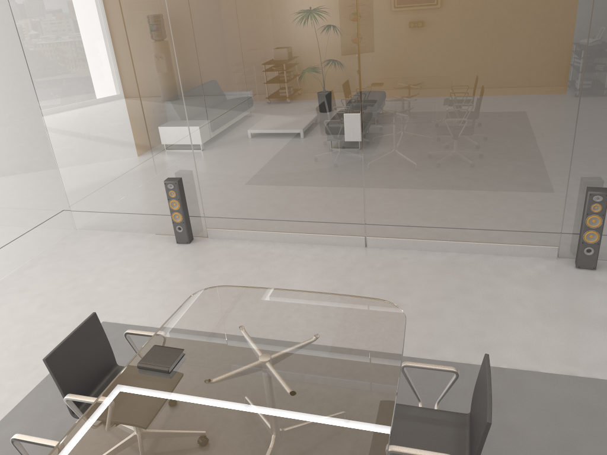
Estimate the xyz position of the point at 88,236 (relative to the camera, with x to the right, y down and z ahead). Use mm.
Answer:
(-2435, 104, 5941)

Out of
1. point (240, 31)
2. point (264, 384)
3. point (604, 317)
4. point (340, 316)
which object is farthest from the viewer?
point (240, 31)

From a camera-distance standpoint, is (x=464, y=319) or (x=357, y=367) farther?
(x=464, y=319)

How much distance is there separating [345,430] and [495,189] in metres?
3.04

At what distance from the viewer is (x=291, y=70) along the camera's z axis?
15.1 ft

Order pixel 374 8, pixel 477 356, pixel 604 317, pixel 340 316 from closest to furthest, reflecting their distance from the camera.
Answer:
1. pixel 340 316
2. pixel 477 356
3. pixel 604 317
4. pixel 374 8

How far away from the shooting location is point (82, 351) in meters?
2.89

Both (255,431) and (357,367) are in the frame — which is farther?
(357,367)

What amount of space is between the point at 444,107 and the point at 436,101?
0.27ft

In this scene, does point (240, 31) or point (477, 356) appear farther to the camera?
point (240, 31)

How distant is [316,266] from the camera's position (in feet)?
16.0

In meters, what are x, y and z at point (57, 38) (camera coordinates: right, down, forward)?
(-2.40, -1.84, 5.12)

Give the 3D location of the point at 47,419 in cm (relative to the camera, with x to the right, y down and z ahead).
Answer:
(-165, 124, 338)

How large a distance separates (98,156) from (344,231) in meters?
2.73

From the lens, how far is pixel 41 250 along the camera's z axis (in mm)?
5658

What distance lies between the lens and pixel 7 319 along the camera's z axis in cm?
452

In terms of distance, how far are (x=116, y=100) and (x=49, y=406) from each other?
302 cm

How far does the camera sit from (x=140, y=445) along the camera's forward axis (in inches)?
86.3

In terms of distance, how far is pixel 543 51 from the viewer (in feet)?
13.1

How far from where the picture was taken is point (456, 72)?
423 cm

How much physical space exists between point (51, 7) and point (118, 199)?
1974mm

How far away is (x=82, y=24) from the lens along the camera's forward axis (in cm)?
498

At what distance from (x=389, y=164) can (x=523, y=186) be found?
1.15m
